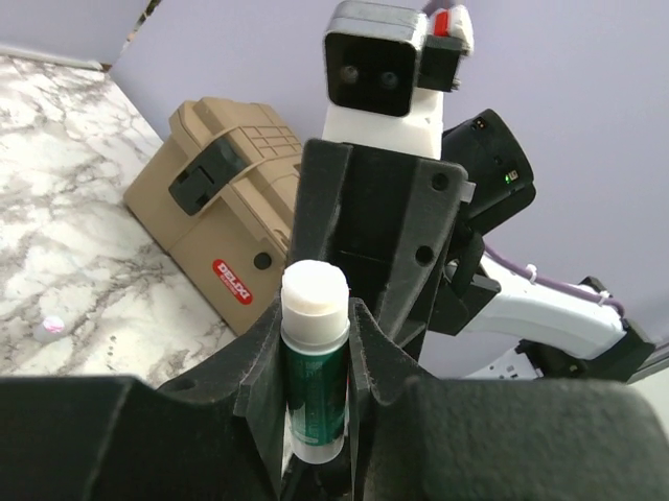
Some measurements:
How much more depth does the spot at (540, 113) have than the tan case located at (225, 187)? No need to be exact. Reply in plain English.
Answer:
Just about 137 mm.
how far apart the tan case located at (225, 187) and the glue stick located at (314, 365)
No need to be exact. Reply in plain English.
Answer:
About 446 mm, straight-line.
What's the depth of the glue stick located at (314, 365) in this frame? No need to be exact. Reply in plain English.
Answer:
Its depth is about 110 mm.
distance camera the spot at (133, 26)
No need to be exact. Reply in plain English.
Answer:
About 779 mm from the camera.
